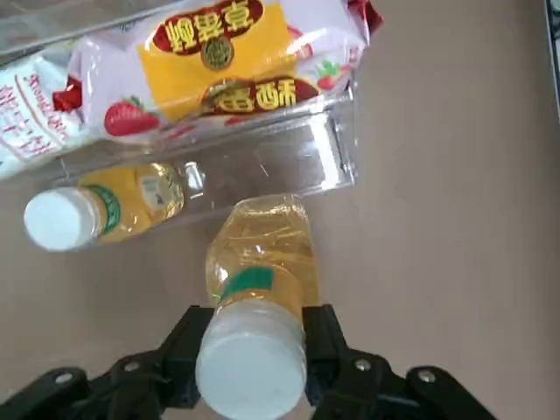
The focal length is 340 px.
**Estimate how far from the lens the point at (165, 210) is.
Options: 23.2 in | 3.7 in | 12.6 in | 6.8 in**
12.6 in

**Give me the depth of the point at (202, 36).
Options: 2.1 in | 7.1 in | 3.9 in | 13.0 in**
7.1 in

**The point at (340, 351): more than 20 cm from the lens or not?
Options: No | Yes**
No

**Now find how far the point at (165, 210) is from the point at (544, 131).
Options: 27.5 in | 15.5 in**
15.5 in

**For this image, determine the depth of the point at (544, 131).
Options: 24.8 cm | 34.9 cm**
34.9 cm

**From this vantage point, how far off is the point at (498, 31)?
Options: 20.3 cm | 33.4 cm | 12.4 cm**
33.4 cm

